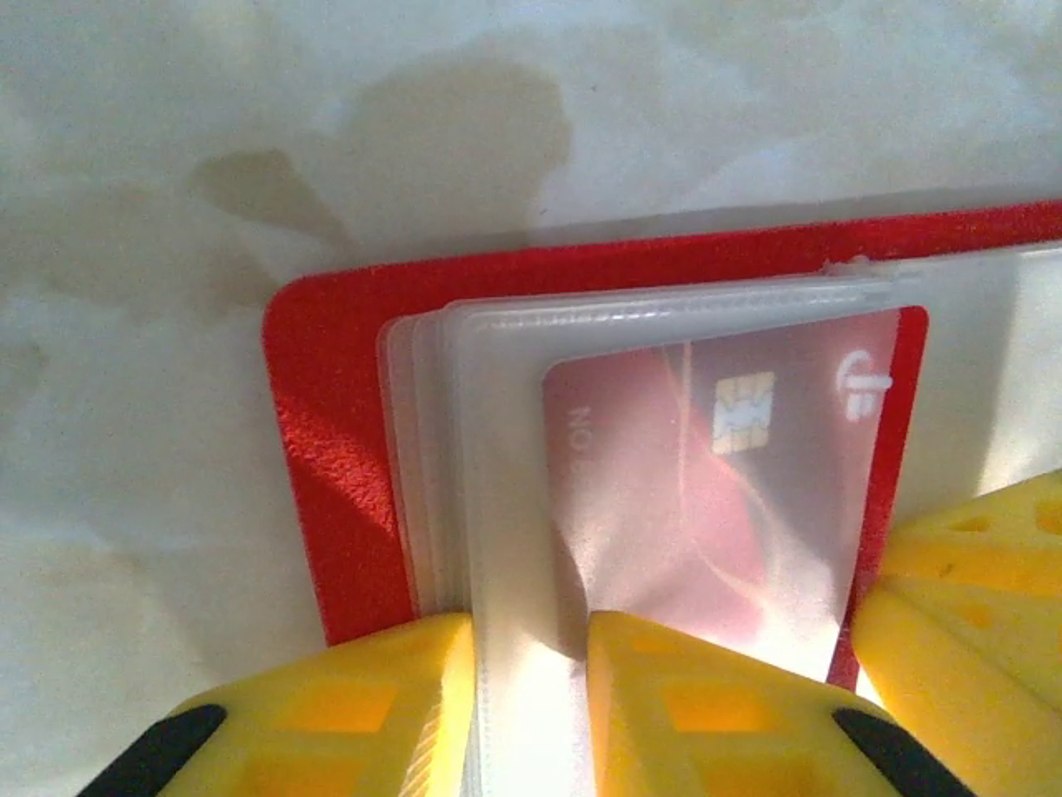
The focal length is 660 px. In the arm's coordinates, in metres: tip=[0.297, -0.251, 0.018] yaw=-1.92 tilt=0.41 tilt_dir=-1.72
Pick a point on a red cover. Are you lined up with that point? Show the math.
Red cover: pixel (326, 319)
Going straight down, the gripper lands at: (525, 642)
Error right in the image ≈ -0.022 m
Error up in the image ≈ 0.049 m
Image right, in the arm's axes = (cos(yaw), sin(yaw)) = (cos(-1.92), sin(-1.92)) = (-0.342, -0.940)
Image up, in the arm's axes = (-sin(yaw), cos(yaw)) = (0.940, -0.342)
Move = error right × image right + error up × image up = -0.022 × (-0.342, -0.940) + 0.049 × (0.940, -0.342) = (0.054, 0.004) m
New position = tip + move = (0.297, -0.251) + (0.054, 0.004) = (0.351, -0.247) m
Length of the move = √(0.054² + 0.004²) = 0.054 m
Lined up (within 0.02 m)? 0.054 ≥ 0.02, so no
